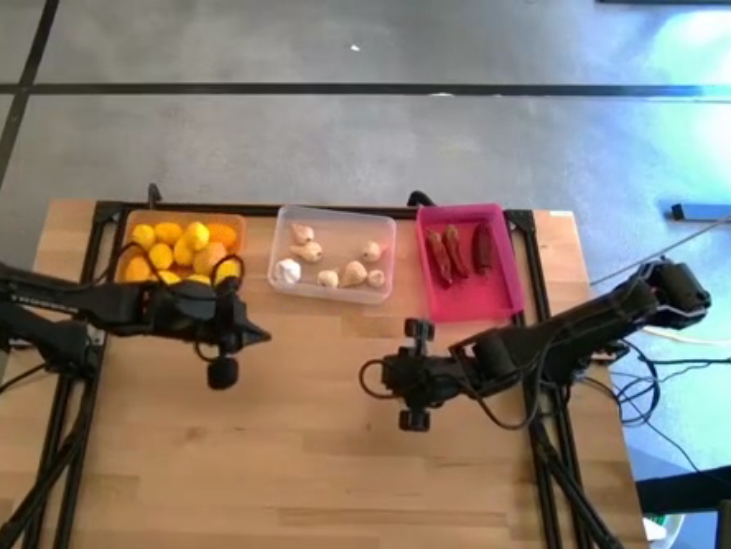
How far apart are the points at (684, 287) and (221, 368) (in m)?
0.652
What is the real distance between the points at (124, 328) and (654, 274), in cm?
73.7
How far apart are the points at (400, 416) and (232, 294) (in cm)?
32.8
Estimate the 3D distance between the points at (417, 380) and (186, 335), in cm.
35.6
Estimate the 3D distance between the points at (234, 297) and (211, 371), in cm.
13.4
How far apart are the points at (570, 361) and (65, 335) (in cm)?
86.6
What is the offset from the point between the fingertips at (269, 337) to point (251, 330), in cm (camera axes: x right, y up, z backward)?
-2.9, 1.3, 2.2
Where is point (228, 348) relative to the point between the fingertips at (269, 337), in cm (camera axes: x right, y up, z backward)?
-6.4, -1.5, 5.6
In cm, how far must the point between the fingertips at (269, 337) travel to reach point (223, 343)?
9.5
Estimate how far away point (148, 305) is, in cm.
76.7
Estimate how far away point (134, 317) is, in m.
0.763
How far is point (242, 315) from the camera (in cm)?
80.7
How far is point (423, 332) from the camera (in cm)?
85.5
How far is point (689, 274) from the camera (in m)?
0.692
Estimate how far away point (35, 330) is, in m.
0.856
